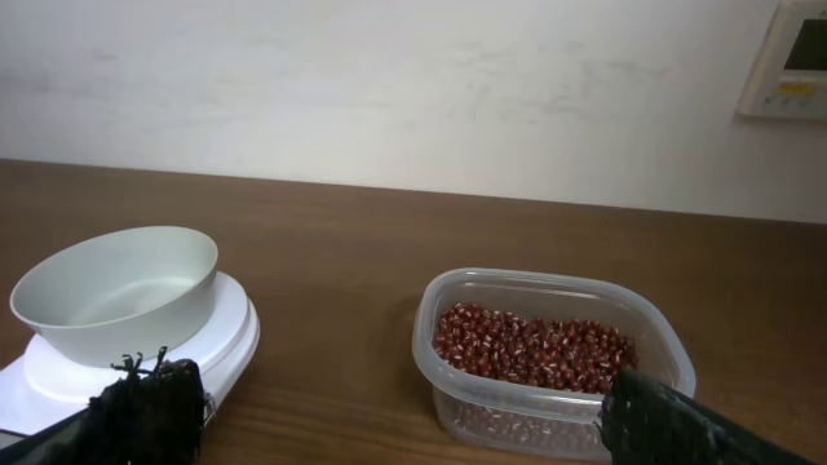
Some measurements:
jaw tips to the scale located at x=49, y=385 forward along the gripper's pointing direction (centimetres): 12.5
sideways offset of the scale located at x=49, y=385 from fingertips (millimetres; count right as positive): -228
